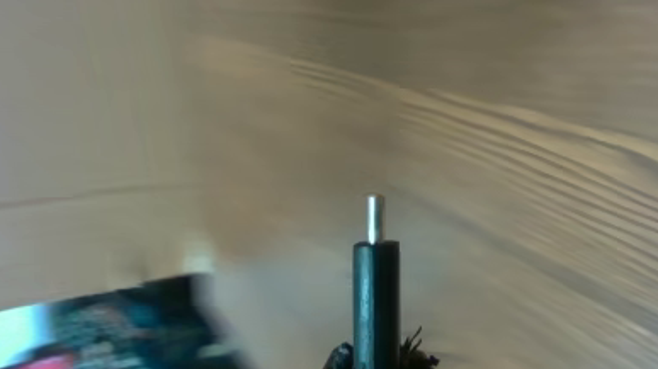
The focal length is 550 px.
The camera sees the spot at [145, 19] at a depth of 78.7cm.
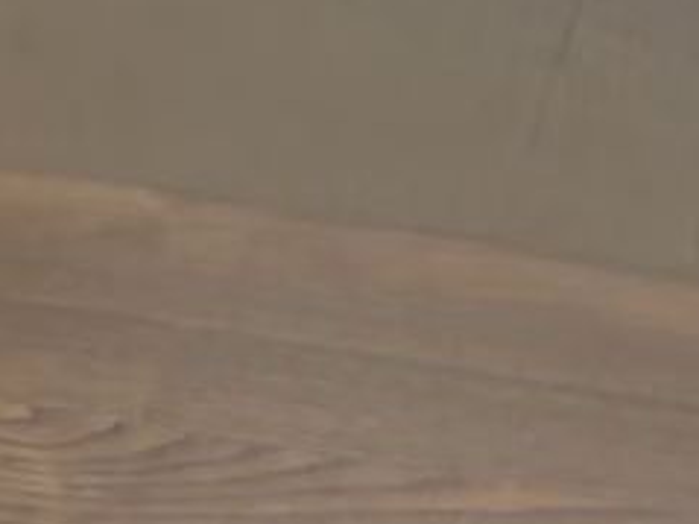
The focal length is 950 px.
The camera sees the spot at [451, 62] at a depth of 60.5cm.
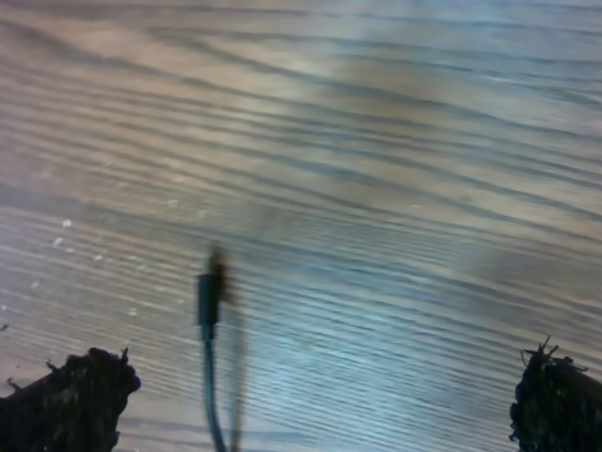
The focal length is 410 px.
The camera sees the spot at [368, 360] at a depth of 17.2cm.
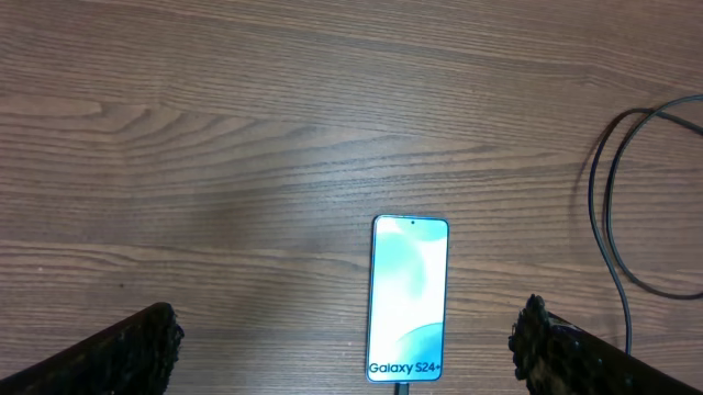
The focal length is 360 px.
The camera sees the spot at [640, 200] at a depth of 39.9cm.
